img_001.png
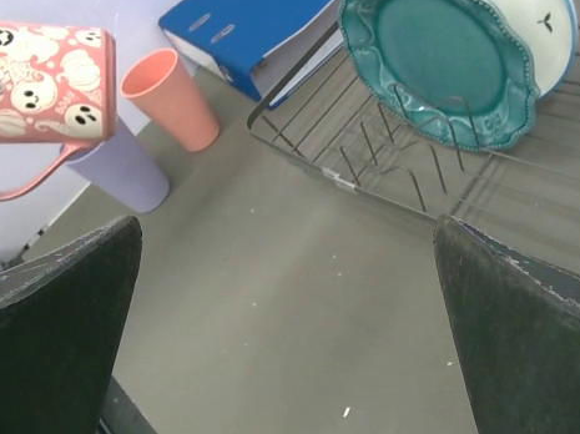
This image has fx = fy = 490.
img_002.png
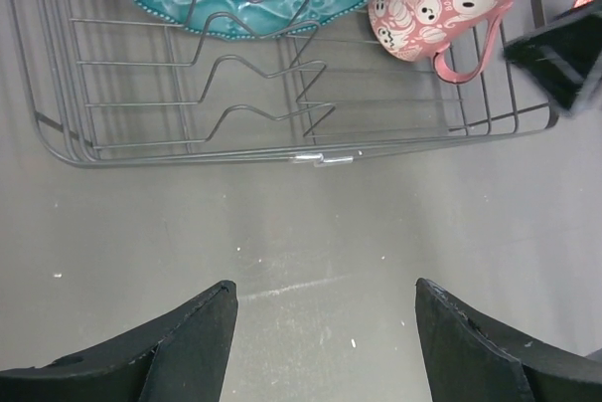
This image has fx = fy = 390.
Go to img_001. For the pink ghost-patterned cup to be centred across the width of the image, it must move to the right.
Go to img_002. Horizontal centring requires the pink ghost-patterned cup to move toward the left.
